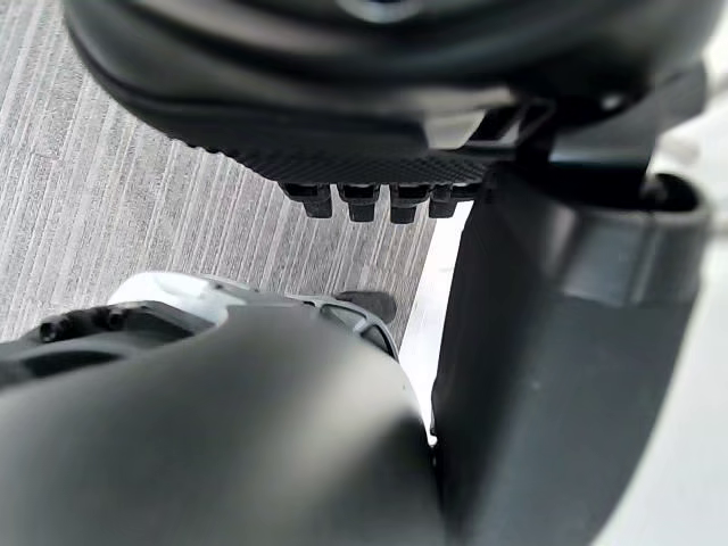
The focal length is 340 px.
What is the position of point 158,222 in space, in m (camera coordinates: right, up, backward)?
(-0.380, 0.116, -0.576)

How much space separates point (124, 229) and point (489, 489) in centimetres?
69.7

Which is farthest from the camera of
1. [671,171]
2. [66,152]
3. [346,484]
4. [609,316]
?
[66,152]

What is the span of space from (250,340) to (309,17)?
0.088 m

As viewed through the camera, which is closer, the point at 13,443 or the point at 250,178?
the point at 13,443

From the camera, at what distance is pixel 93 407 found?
0.064m

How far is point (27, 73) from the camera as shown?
1.746ft

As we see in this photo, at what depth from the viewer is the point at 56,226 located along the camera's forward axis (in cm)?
55.2

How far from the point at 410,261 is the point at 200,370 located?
1.871 feet

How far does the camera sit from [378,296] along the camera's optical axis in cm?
63.3

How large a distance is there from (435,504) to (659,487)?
15.3 cm

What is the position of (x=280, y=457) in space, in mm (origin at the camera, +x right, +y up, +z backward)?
(-20, -33, -67)

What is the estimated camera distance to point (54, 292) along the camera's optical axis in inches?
21.52

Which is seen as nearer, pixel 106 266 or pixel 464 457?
pixel 464 457

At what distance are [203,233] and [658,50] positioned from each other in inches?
25.61

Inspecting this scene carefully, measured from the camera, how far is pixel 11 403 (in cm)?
6.5

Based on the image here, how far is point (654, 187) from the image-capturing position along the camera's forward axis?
1.72 inches

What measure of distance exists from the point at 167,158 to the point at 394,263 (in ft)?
1.408

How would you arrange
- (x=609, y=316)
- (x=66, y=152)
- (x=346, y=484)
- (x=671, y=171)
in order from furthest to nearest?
1. (x=66, y=152)
2. (x=671, y=171)
3. (x=346, y=484)
4. (x=609, y=316)

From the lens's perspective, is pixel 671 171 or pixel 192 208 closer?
pixel 671 171

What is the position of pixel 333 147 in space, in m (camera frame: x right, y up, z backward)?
(-0.009, 0.026, -0.062)

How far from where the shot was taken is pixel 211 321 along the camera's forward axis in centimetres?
14.4

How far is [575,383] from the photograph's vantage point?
0.046 meters
